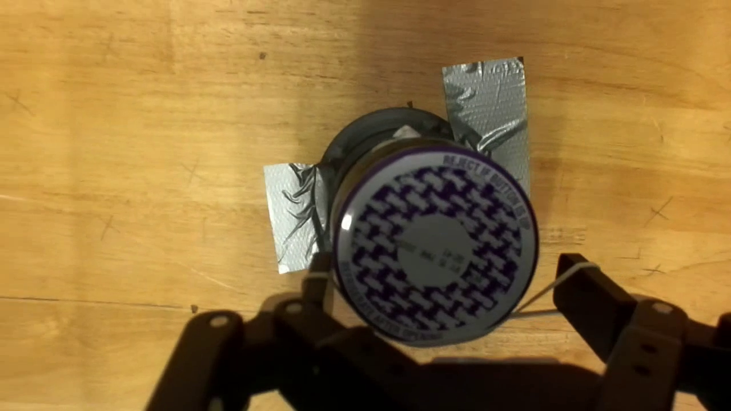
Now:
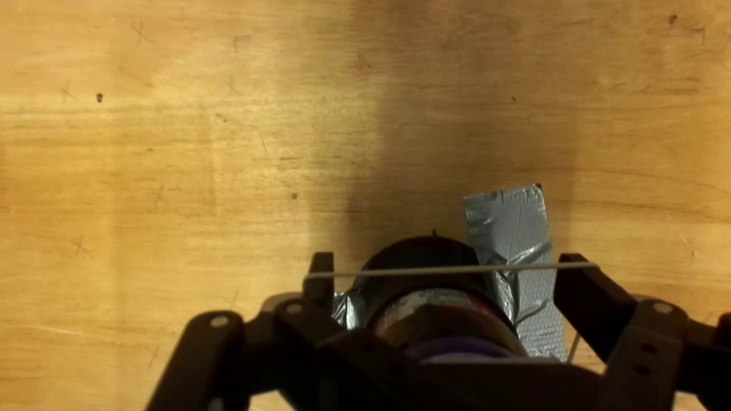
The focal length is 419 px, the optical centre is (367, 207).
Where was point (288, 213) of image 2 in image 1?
[255, 75]
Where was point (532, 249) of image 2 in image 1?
[508, 126]
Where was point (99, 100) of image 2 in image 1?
out of view
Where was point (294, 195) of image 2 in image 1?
[263, 55]
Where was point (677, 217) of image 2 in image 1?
[652, 100]
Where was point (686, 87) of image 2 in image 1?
out of view
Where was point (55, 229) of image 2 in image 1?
out of view
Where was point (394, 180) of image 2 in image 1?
[372, 44]
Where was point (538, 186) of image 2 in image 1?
[520, 59]
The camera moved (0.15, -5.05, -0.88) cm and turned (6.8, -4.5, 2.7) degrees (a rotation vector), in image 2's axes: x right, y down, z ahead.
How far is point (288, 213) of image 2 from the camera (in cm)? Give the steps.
In image 1: (255, 75)
Lens distortion: small
With the camera's turn undone = (255, 75) rotated by (-6.8, 4.5, -2.7) degrees = (288, 134)
Parallax in y = 134 - 213 = -79 px
Pixels from centre = 134 - 207 = -73 px
Depth = (focal length * move down - pixels from centre * move ahead) / parallax = (419 * (-5.05) - (-73) * (-0.88)) / (-79) = (-2115.95 - 64.24) / (-79) = -2180.19 / (-79) = 27.6 cm
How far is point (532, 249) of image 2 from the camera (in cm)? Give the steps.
In image 1: (508, 126)
Lens distortion: small
With the camera's turn undone = (508, 126) rotated by (-6.8, 4.5, -2.7) degrees = (540, 168)
Parallax in y = 168 - 249 = -81 px
Pixels from centre = 168 - 207 = -39 px
Depth = (focal length * move down - pixels from centre * move ahead) / parallax = (419 * (-5.05) - (-39) * (-0.88)) / (-81) = (-2115.95 - 34.32) / (-81) = -2150.27 / (-81) = 26.5 cm
